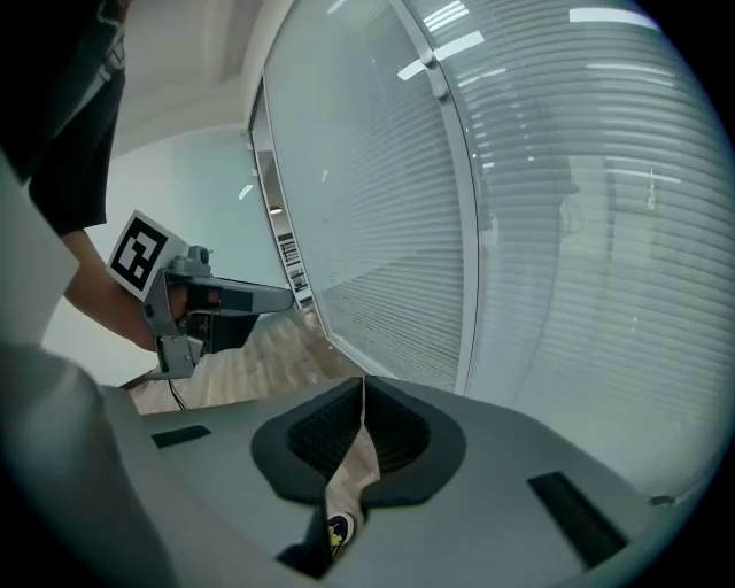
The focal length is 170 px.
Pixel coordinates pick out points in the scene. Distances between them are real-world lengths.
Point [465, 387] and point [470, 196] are 22.7 in apart.
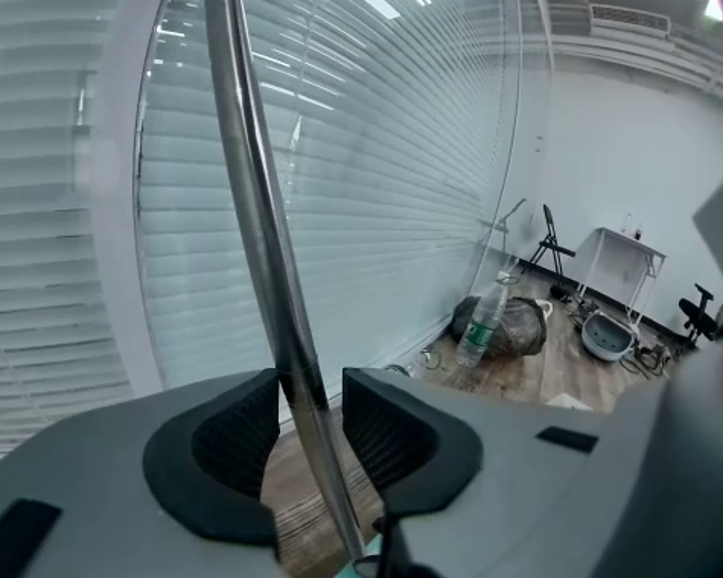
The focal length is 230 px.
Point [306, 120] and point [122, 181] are 8.1 in apart.
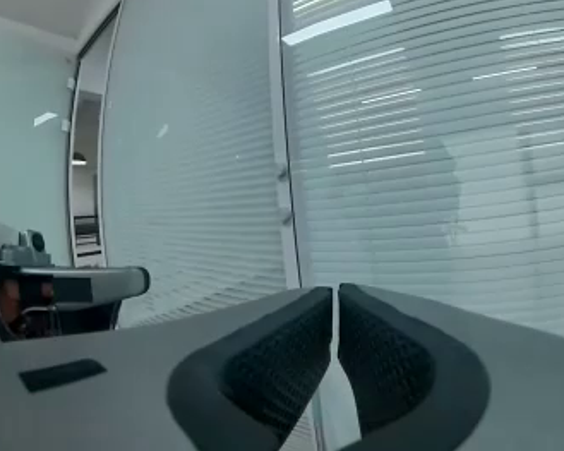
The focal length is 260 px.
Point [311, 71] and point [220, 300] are 26.4 in apart.
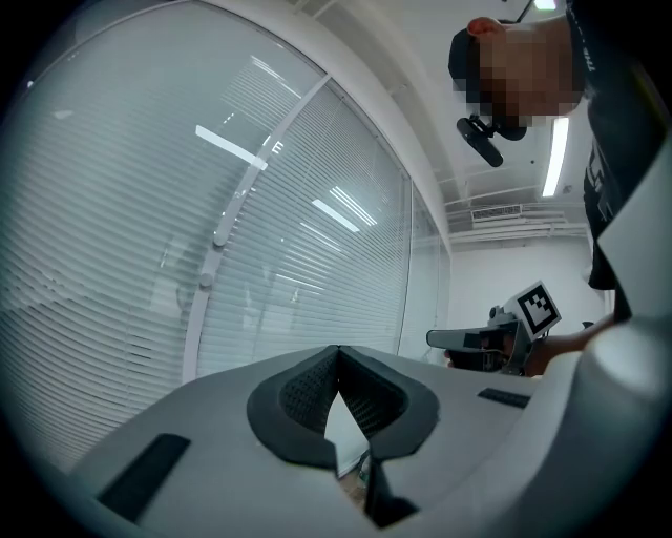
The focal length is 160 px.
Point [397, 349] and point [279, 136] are 54.1 in apart.
